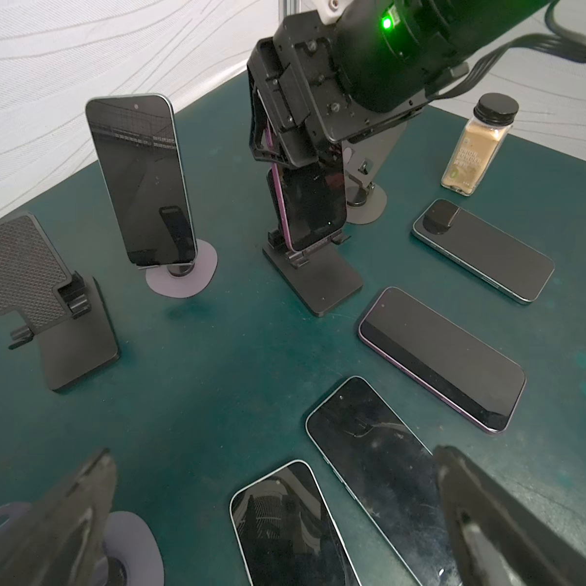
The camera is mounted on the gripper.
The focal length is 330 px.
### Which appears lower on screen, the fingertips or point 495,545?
In the photo, point 495,545 appears lower than the fingertips.

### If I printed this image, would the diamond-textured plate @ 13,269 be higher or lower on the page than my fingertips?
In the image, the diamond-textured plate @ 13,269 appears higher than the fingertips.

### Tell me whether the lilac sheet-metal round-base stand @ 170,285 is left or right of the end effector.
Pretty sure it's left.

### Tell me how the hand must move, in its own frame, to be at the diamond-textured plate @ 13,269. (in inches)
The hand-frame displacement from the fingertips to the diamond-textured plate @ 13,269 is 8.7 inches to the left, 1.2 inches down and 7.8 inches forward.

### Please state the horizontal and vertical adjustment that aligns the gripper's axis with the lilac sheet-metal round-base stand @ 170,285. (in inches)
It's 4.5 inches to the left and 3.5 inches down in the gripper's frame.

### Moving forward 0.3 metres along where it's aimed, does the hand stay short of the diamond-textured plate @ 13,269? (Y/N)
N.

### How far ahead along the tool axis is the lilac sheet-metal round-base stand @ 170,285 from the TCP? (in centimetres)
Around 28.0 centimetres to go.

